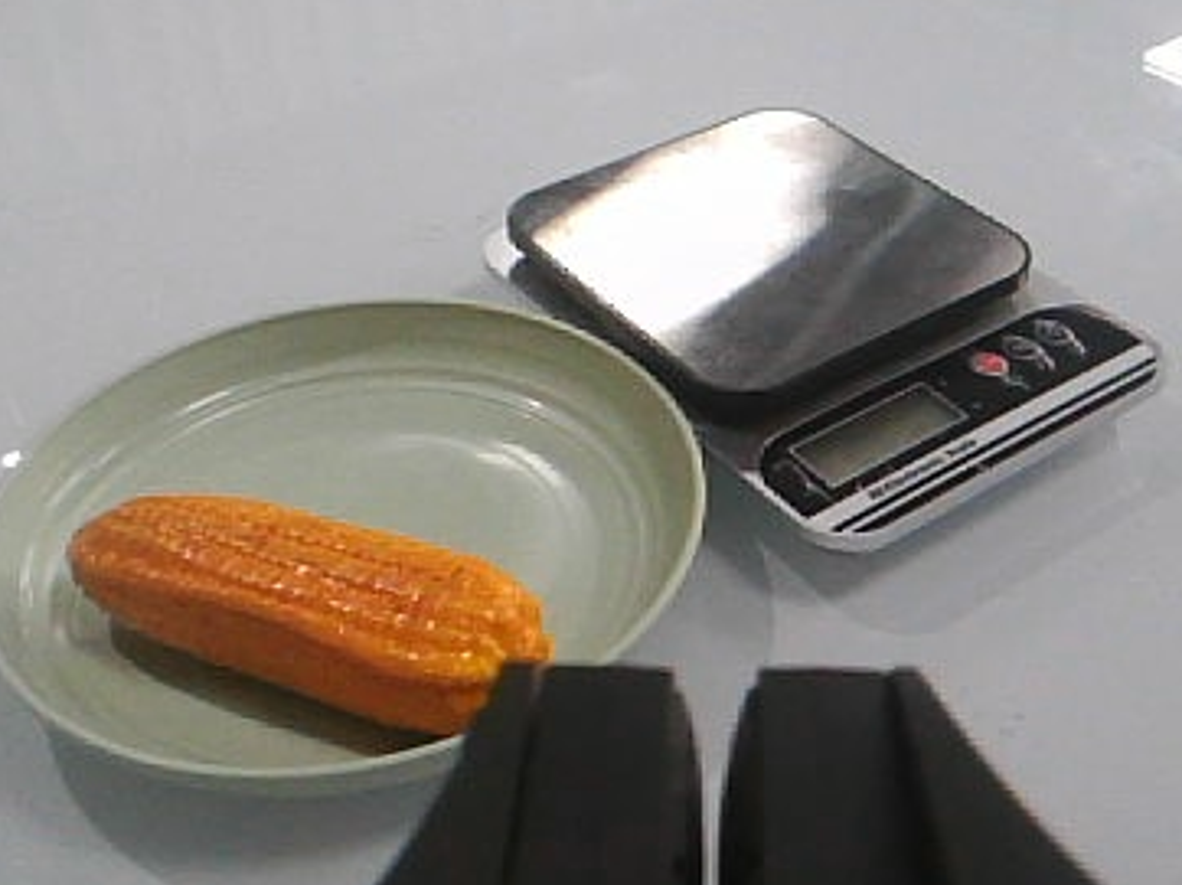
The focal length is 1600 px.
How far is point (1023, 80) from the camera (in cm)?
71.4
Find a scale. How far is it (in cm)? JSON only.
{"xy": [860, 344], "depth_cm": 49.0}
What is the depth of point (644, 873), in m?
0.089
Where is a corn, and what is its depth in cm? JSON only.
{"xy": [390, 625], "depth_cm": 38.8}
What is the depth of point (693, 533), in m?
0.433
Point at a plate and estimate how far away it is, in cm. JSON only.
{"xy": [484, 429], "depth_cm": 50.4}
